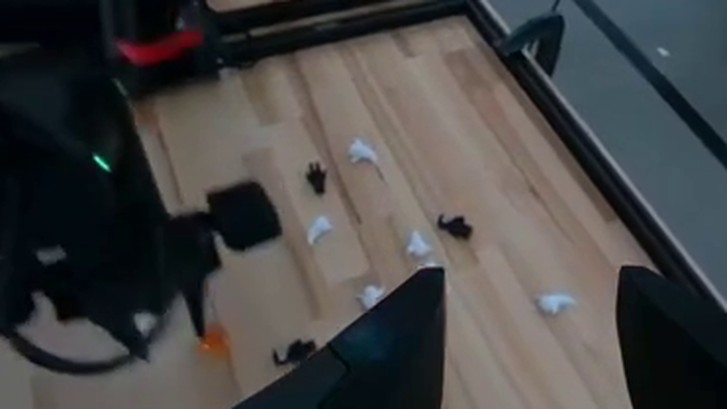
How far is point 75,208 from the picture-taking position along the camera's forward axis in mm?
333

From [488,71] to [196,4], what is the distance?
0.34 meters

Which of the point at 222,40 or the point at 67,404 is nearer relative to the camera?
the point at 67,404

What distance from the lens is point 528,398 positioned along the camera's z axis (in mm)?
516

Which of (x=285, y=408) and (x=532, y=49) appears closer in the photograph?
(x=285, y=408)

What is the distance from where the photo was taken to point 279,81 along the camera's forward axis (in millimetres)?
740

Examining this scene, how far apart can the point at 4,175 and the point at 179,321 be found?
0.27 meters

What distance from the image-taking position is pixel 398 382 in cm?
6.9

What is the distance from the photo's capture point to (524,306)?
56.5cm

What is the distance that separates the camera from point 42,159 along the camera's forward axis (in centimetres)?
32.1

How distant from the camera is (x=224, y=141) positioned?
686 mm

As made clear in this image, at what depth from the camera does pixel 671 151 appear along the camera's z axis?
1800 mm

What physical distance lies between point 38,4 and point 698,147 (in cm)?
187.9

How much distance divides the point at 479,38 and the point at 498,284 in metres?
0.35

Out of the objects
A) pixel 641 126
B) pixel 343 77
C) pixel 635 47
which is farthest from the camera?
pixel 635 47

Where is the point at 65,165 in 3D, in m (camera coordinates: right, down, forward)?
(-0.137, -0.019, 0.323)

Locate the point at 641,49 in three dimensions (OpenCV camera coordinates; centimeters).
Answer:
(96.4, -53.8, 208.1)

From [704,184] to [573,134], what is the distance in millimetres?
1292

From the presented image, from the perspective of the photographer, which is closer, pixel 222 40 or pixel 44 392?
pixel 44 392

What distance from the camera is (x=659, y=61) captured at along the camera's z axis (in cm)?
204.5

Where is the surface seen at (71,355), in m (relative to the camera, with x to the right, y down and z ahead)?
(-0.225, 0.118, 0.548)

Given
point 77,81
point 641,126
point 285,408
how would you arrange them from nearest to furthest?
1. point 285,408
2. point 77,81
3. point 641,126

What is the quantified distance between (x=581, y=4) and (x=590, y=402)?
2.04m
